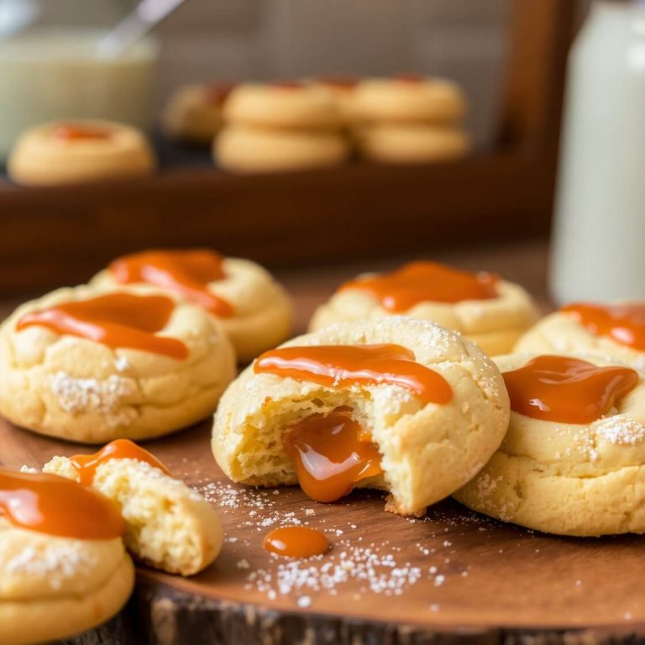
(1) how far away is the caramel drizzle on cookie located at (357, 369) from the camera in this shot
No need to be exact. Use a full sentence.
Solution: Seen from the camera, the caramel drizzle on cookie located at (357, 369) lies at a depth of 15 inches.
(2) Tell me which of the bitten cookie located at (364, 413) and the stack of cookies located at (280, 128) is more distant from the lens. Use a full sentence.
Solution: Depth comparison of the bitten cookie located at (364, 413) and the stack of cookies located at (280, 128): the farther is the stack of cookies.
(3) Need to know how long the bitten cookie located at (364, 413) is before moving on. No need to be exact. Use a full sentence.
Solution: Along its longest axis, the bitten cookie located at (364, 413) measures 3 inches.
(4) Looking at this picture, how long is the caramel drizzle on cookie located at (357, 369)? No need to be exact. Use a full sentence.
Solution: From one end to the other, the caramel drizzle on cookie located at (357, 369) is roughly 2 inches.
